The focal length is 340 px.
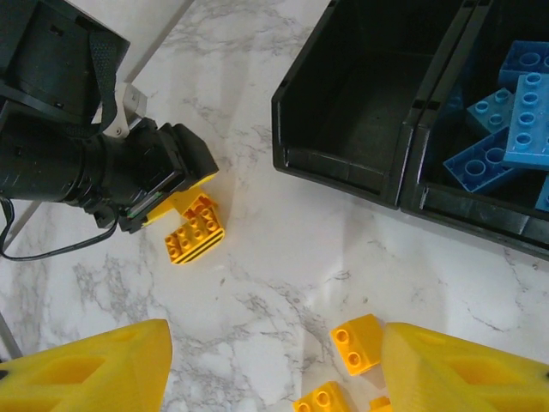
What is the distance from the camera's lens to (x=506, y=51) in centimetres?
27.7

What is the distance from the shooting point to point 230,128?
0.405m

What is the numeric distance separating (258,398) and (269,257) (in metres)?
0.116

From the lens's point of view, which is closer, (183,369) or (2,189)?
(2,189)

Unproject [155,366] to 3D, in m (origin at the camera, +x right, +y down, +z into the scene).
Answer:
(-0.029, 0.039, 0.083)

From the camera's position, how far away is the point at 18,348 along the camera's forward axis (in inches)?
15.92

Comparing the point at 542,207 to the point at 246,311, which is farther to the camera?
the point at 246,311

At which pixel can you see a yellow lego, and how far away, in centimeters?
(358, 343), 22.6 centimeters

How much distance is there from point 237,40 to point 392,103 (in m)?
0.260

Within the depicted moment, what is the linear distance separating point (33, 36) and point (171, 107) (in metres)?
0.304

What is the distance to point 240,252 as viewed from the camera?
0.328m

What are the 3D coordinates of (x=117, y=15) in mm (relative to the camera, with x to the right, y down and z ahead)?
(-262, -323, 561)

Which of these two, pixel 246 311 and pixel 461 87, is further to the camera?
pixel 246 311

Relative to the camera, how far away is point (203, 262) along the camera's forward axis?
1.124ft

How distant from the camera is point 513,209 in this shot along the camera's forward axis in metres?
0.204

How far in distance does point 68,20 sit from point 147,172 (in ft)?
0.394

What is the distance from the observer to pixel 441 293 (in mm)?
243

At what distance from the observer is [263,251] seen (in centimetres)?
31.9
